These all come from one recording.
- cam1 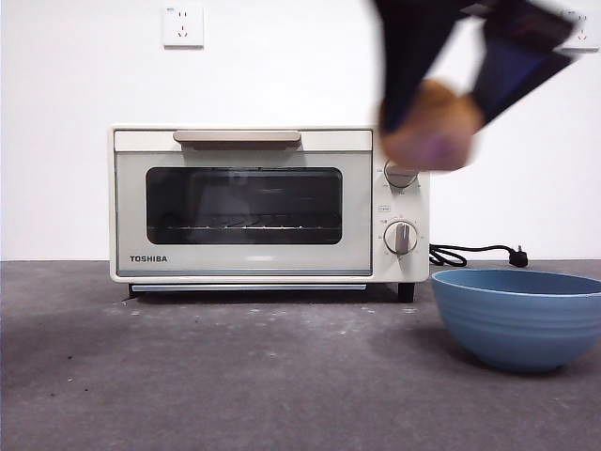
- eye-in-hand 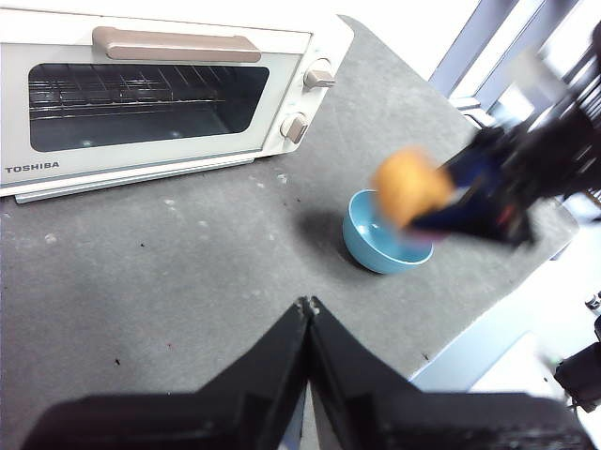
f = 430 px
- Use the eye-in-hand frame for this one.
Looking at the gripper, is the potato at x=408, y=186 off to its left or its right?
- right
